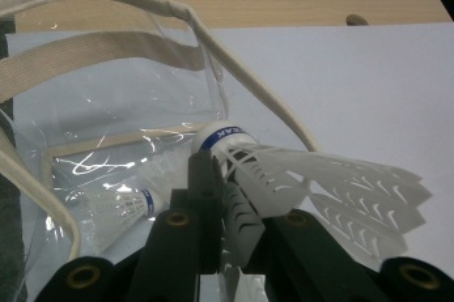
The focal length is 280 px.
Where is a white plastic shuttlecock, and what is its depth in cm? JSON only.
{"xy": [106, 211], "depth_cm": 24.1}
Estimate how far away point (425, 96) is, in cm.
45.7
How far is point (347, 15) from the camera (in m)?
0.510
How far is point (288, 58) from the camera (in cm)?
41.6
